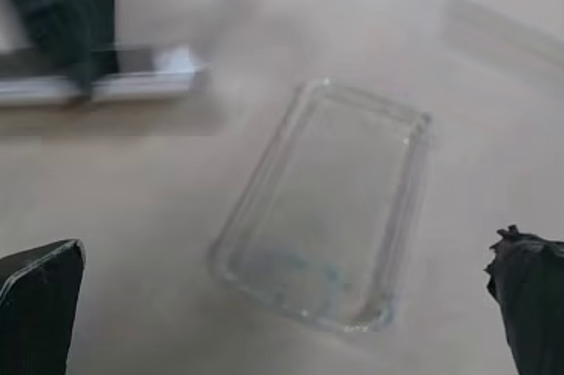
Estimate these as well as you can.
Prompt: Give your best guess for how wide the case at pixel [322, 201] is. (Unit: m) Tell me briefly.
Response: For the case at pixel [322, 201], the width is 0.065m.

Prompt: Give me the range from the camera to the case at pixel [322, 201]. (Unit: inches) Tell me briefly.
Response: The camera is separated from the case at pixel [322, 201] by 9.3in.

